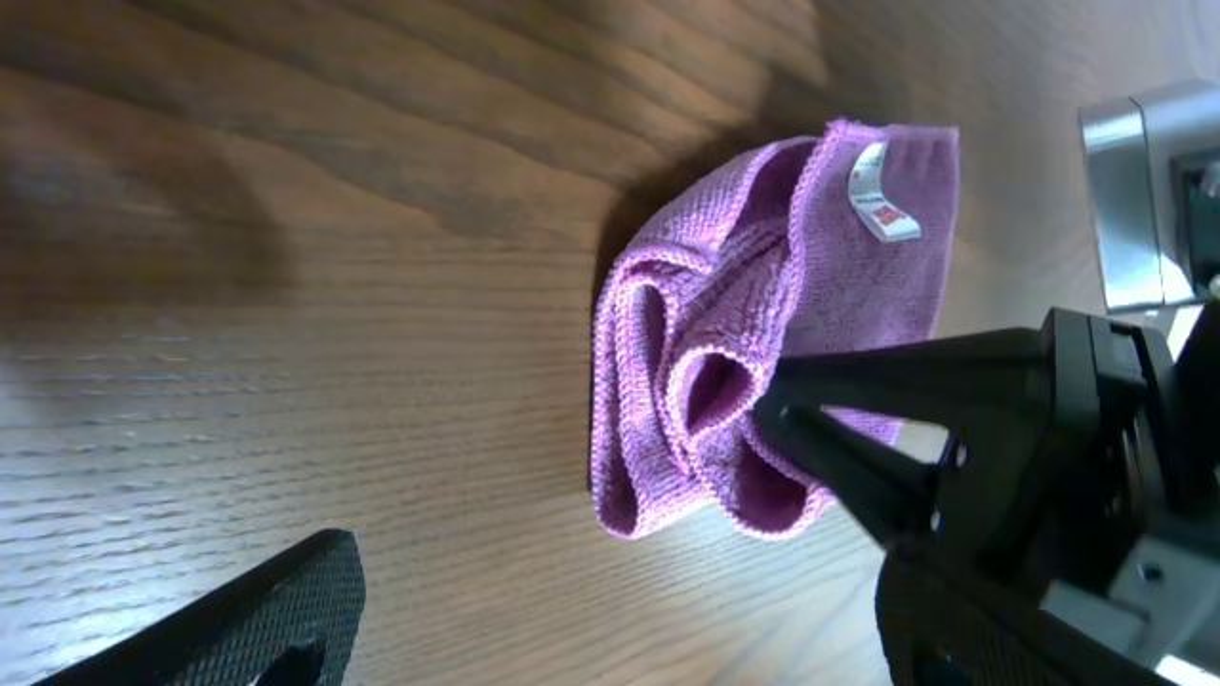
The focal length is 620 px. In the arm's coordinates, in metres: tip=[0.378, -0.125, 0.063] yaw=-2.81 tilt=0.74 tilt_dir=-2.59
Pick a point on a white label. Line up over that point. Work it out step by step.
White label: pixel (875, 195)
Going straight down, the gripper lands at: (402, 409)
Error right in the picture ≈ 0.155 m
Error up in the picture ≈ 0.046 m
Picture right, in the arm's axes = (cos(yaw), sin(yaw)) = (cos(-2.81), sin(-2.81)) = (-0.946, -0.326)
Picture up, in the arm's axes = (-sin(yaw), cos(yaw)) = (0.326, -0.946)
Move = error right × picture right + error up × picture up = 0.155 × (-0.946, -0.326) + 0.046 × (0.326, -0.946) = (-0.132, -0.094) m
New position = tip + move = (0.378, -0.125) + (-0.132, -0.094) = (0.246, -0.219) m
Length of the move = √((-0.132)² + (-0.094)²) = 0.162 m
Already lined up (within 0.02 m)? 0.162 ≥ 0.02, so no
